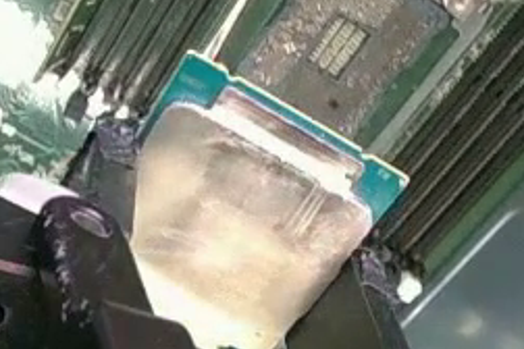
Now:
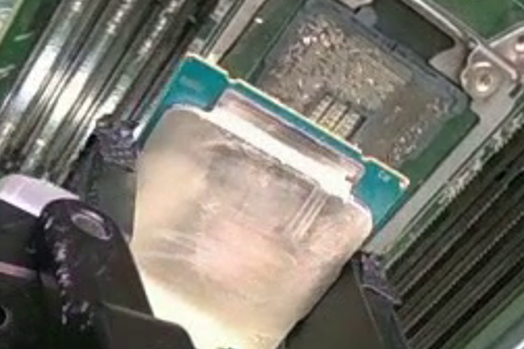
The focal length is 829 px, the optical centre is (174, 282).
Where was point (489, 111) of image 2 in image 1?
[466, 27]
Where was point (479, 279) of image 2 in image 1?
[464, 168]
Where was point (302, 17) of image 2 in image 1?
out of view
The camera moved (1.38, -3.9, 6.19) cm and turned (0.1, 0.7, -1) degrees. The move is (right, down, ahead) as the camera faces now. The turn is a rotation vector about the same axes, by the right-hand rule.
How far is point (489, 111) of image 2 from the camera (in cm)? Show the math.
In image 1: (466, 27)
Lens distortion: small
Without the rotation = (466, 27) rotated by (-0.1, -0.7, 1) degrees = (459, 35)
Shift in y = 35 − 111 = -76 px
Pixels from centre = 35 − 282 = -247 px
Depth = (focal length × move down − pixels from centre × move ahead) ÷ shift = (829 × (-3.9) − (-247) × 6.19) ÷ (-76) = (-3233.1 − (-1528.93)) ÷ (-76) = -1704.17 ÷ (-76) = 22.4 cm
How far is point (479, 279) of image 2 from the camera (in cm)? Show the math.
In image 1: (464, 168)
Lens distortion: small
Without the rotation = (464, 168) rotated by (-0.1, -0.7, 1) degrees = (455, 175)
Shift in y = 175 − 279 = -104 px
Pixels from centre = 175 − 282 = -107 px
Depth = (focal length × move down − pixels from centre × move ahead) ÷ shift = (829 × (-3.9) − (-107) × 6.19) ÷ (-104) = (-3233.1 − (-662.33)) ÷ (-104) = -2570.77 ÷ (-104) = 24.7 cm
